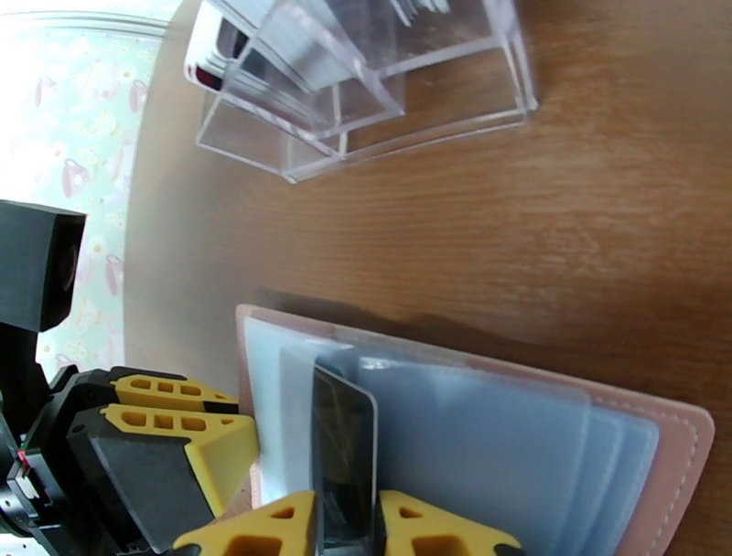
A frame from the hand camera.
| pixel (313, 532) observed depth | 7.1 centimetres |
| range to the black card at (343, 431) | 9.1 centimetres |
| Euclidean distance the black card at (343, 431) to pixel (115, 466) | 8.3 centimetres |
